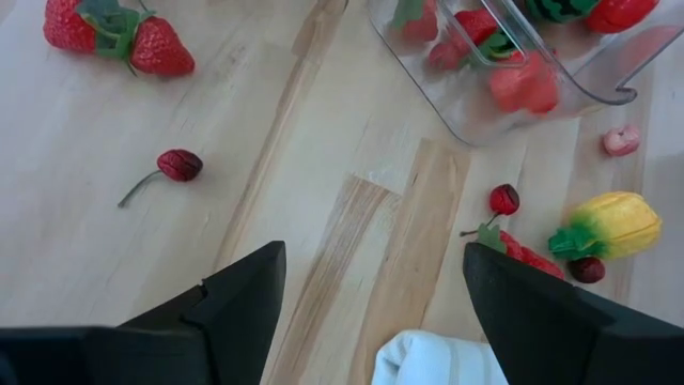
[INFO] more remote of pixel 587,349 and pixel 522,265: pixel 522,265
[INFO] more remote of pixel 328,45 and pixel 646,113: pixel 646,113
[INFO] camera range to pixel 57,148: 19.7 cm
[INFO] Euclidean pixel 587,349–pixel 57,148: 25.4 cm
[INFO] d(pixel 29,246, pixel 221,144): 11.6 cm
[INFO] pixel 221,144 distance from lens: 22.0 cm
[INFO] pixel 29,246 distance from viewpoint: 18.6 cm
